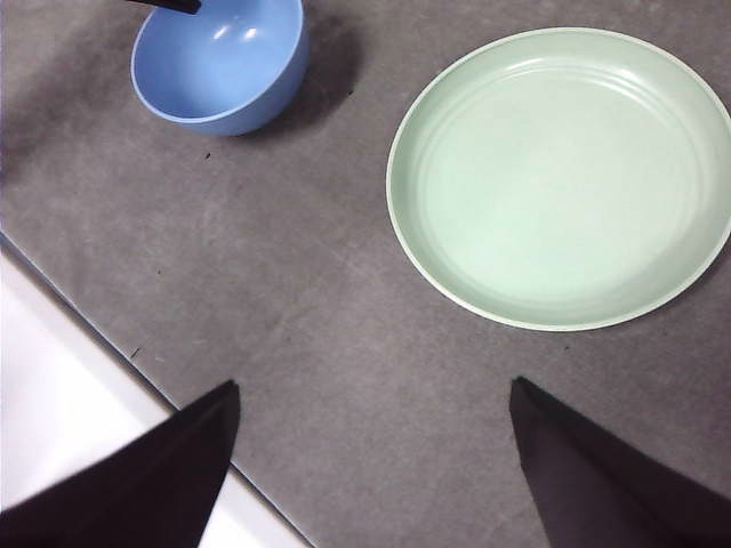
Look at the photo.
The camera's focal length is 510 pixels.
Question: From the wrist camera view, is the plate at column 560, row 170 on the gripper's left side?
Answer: no

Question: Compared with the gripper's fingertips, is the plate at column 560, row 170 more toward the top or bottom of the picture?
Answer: top

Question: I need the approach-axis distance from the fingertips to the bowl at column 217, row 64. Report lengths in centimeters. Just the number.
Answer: 35.2

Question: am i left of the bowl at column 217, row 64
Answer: no

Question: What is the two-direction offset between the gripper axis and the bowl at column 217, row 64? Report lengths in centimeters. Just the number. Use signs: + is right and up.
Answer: -12.9, 7.8

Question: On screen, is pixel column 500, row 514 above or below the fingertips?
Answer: below

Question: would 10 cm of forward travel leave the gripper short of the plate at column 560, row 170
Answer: yes

